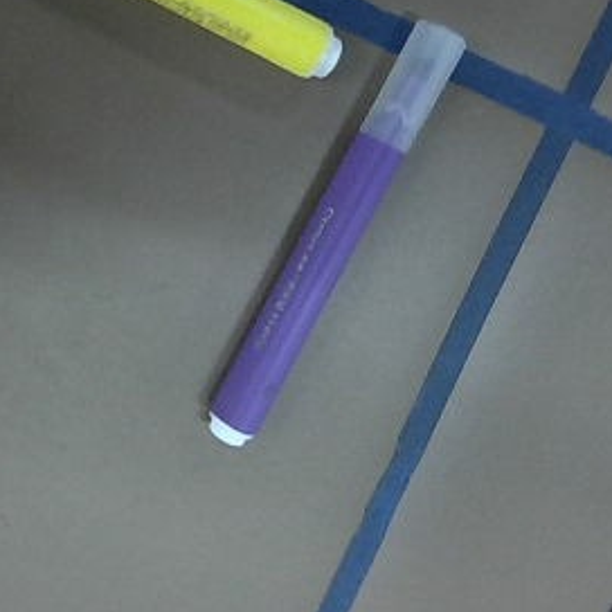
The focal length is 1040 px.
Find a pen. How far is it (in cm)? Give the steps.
Location: (280, 329)
Edges: (220, 440), (442, 28)
Apparent span = sqrt((442 - 220)^2 + (440 - 28)^2) = 468 px
True span ≈ 12.5 cm
Depth = focal length * true span / apparent span = 1040 * 12.5 / 468 = 27.8 cm
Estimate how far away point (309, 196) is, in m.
0.28
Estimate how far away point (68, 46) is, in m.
0.26
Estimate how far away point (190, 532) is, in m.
0.29
